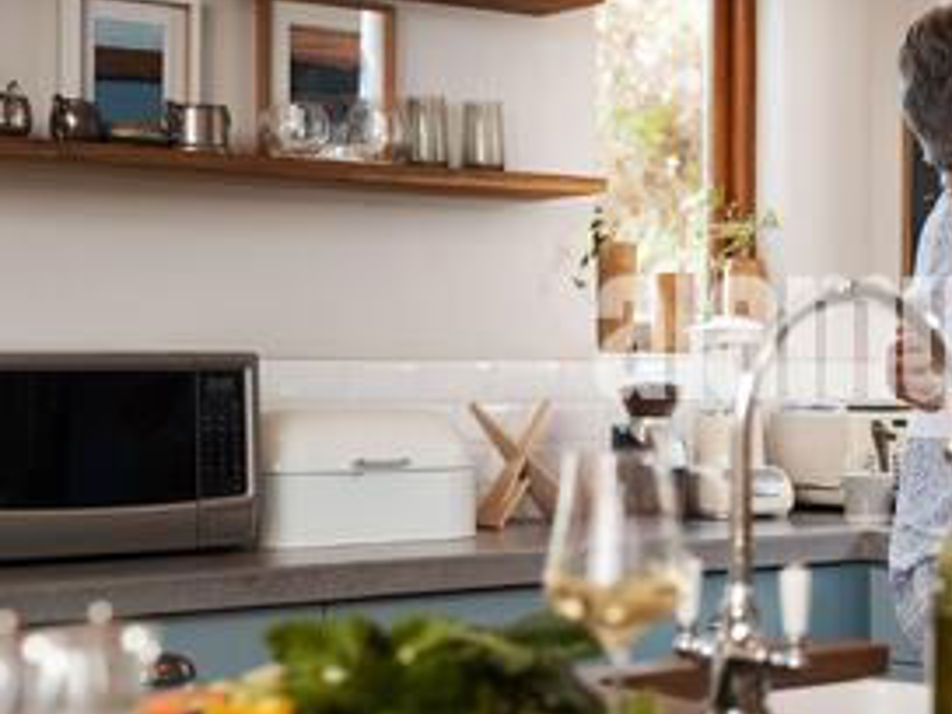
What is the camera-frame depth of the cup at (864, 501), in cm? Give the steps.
Edges: (867, 472), (867, 525)
Real size across the line of sight ≈ 10.3 cm
Apparent size = 525 − 472 = 53 px
Focal length ≈ 2120 px
Distance from the camera = focal length × real size ÷ apparent size = 2120 × 10.3 ÷ 53 = 412.0 cm
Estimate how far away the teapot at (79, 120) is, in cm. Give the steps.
Edges: (49, 118), (102, 119)
Real size across the line of sight ≈ 8.8 cm
Apparent size = √((102 − 49)² + (119 − 118)²) = 53 px
Distance from the camera = focal length × real size ÷ apparent size = 2120 × 8.8 ÷ 53 = 352.0 cm
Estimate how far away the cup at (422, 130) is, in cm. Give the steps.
Edges: (425, 95), (425, 165)
Real size across the line of sight ≈ 13.3 cm
Apparent size = 165 − 95 = 70 px
Distance from the camera = focal length × real size ÷ apparent size = 2120 × 13.3 ÷ 70 = 402.8 cm
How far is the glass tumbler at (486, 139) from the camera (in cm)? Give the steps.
Edges: (484, 100), (484, 169)
Real size across the line of sight ≈ 13.4 cm
Apparent size = 169 − 100 = 69 px
Distance from the camera = focal length × real size ÷ apparent size = 2120 × 13.4 ÷ 69 = 411.7 cm
